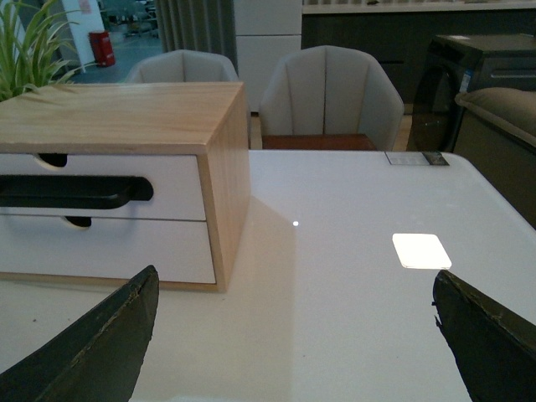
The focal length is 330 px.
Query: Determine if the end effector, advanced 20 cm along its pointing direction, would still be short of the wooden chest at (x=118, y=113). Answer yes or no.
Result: Yes
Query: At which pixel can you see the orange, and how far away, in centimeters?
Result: I'd need a view that shows the orange, and this one doesn't.
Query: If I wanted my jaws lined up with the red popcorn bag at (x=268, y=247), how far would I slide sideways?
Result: I don't see a red popcorn bag.
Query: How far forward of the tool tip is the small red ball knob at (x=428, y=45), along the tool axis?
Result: I can't answer that: there isn't a small red ball knob in the photo.
